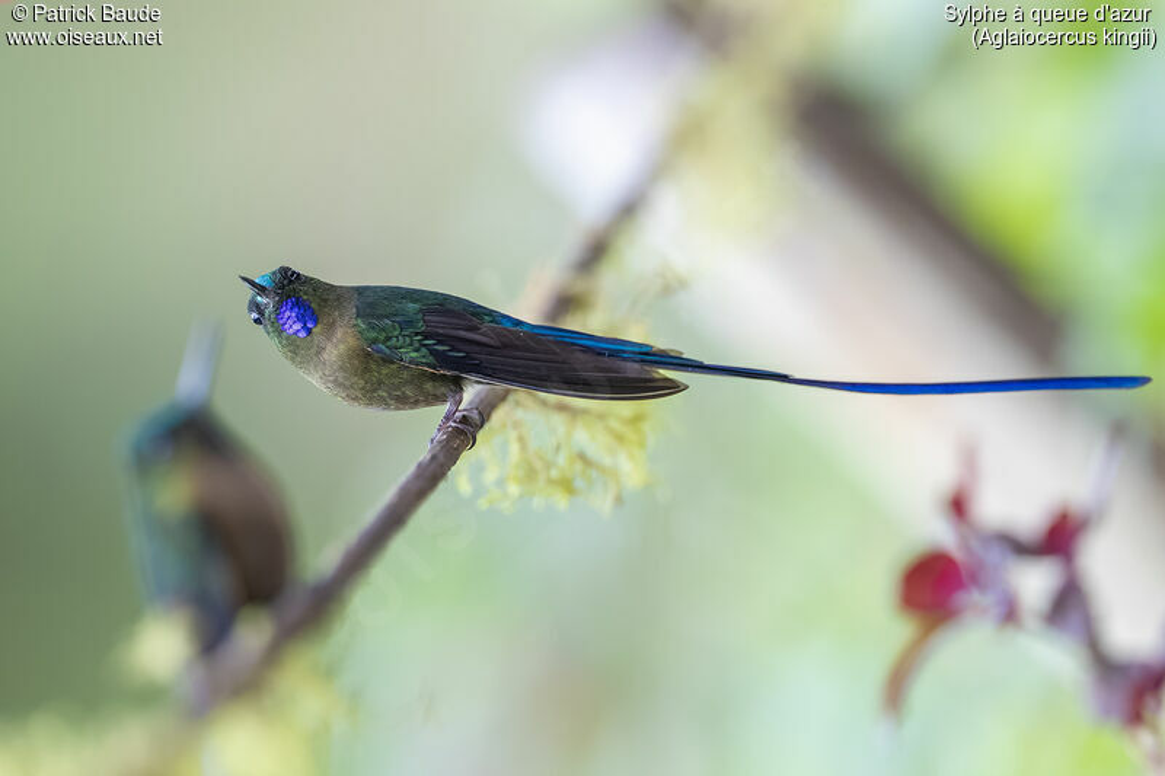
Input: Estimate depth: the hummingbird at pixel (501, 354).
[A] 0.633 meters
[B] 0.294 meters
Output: [B] 0.294 meters
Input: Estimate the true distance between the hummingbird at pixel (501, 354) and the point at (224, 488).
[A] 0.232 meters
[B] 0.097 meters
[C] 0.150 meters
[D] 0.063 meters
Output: [C] 0.150 meters
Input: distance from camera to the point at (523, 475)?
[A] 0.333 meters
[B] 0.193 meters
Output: [A] 0.333 meters
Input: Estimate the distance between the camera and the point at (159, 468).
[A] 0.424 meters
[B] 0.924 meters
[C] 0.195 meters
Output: [A] 0.424 meters
